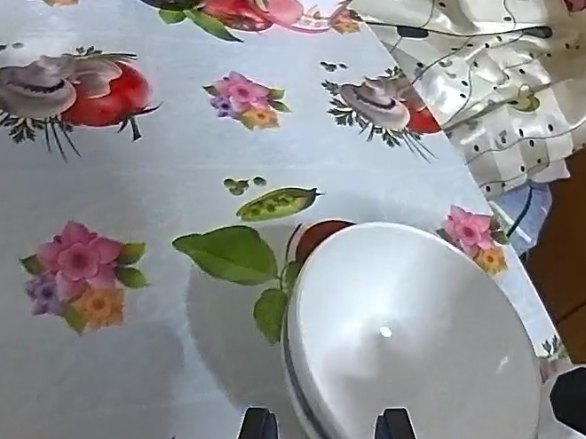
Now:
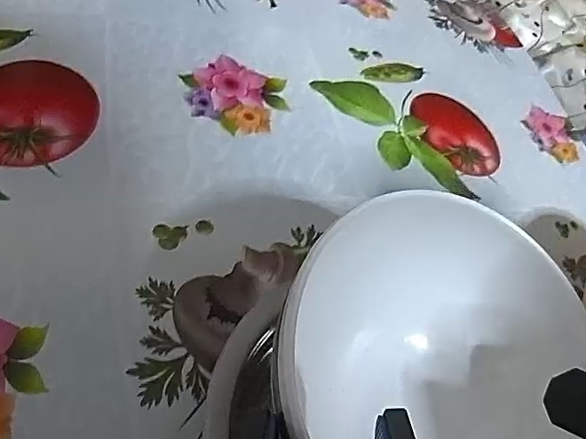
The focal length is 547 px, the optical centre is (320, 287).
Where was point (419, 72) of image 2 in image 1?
[311, 195]
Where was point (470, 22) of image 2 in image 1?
[380, 108]
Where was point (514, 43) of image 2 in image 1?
[432, 127]
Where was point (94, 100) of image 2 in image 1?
out of view
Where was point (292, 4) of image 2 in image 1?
[160, 130]
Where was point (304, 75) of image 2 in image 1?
[168, 232]
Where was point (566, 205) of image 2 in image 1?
hidden
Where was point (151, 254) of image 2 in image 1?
out of view
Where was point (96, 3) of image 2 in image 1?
out of view
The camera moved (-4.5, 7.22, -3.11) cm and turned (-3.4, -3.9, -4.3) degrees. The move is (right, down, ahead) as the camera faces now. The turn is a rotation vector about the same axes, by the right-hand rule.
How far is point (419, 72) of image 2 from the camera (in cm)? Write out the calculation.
Same point in image 1: (311, 195)
Lens distortion: too large to triangulate
Depth: about 34.2 cm
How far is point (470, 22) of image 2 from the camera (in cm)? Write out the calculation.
Same point in image 1: (380, 108)
Lens distortion: too large to triangulate
Depth: about 41.6 cm
